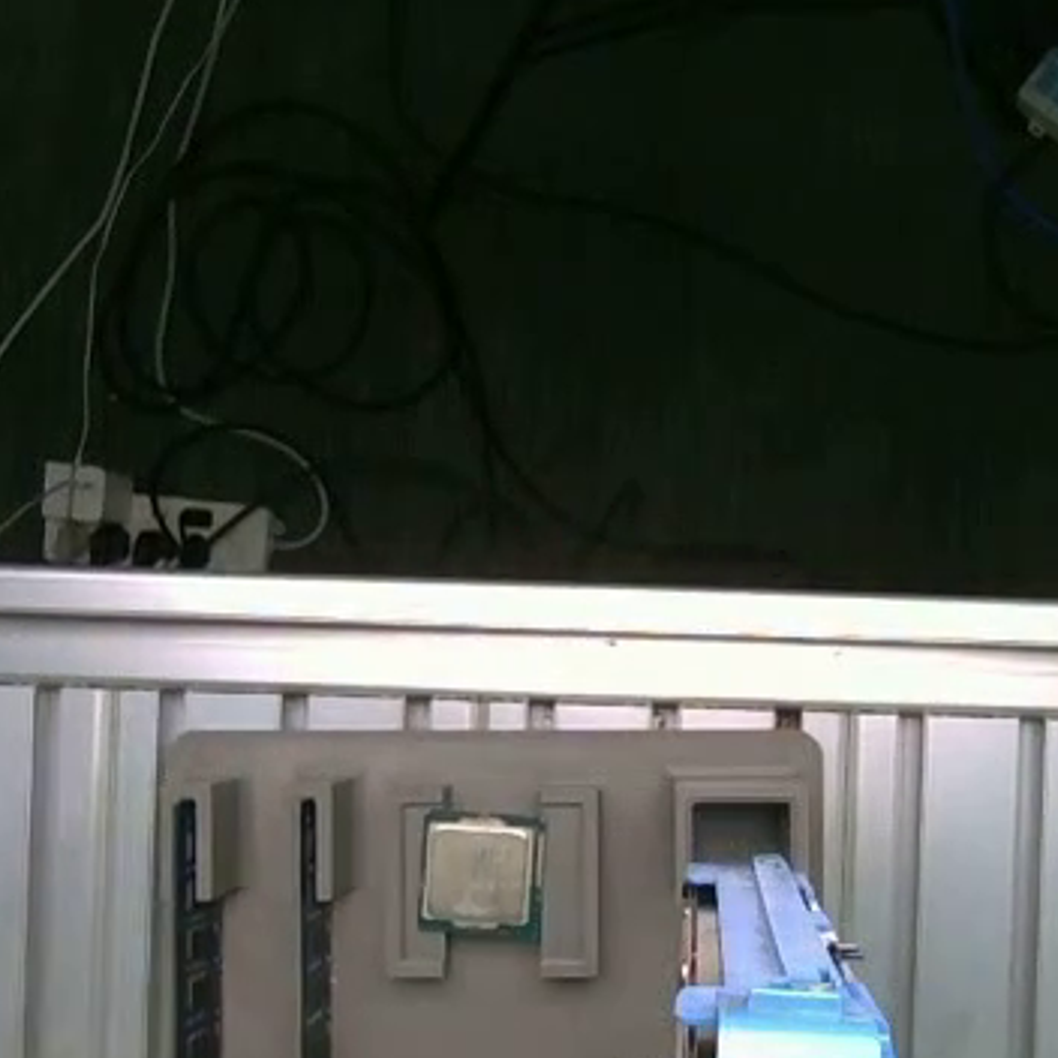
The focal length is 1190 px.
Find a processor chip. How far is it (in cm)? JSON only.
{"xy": [482, 858], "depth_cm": 36.4}
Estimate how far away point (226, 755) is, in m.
0.372
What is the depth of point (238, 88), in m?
1.212
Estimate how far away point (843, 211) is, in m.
1.210
